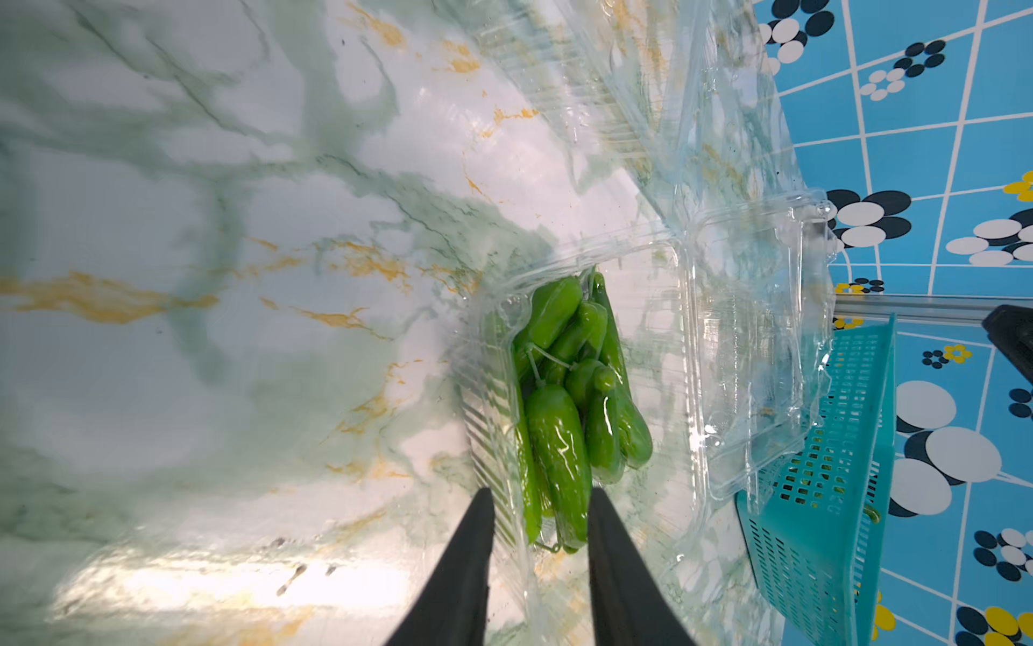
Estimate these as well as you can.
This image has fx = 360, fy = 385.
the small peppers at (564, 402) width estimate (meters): 0.021
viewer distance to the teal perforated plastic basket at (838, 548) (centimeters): 30.3
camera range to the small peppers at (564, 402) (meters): 0.158
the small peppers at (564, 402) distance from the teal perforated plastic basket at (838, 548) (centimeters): 32.0
